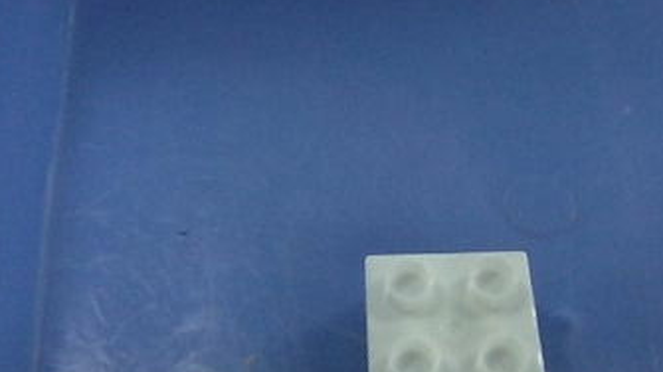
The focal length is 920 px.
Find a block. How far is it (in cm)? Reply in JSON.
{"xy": [452, 317], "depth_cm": 17.5}
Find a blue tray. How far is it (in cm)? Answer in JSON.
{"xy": [658, 20], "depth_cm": 24.9}
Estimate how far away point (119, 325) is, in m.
0.192
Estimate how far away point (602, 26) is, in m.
0.247
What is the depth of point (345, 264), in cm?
20.3
